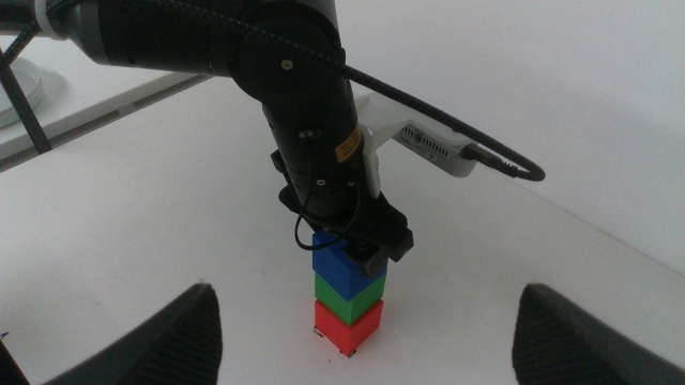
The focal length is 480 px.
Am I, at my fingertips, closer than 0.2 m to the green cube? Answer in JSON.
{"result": false}
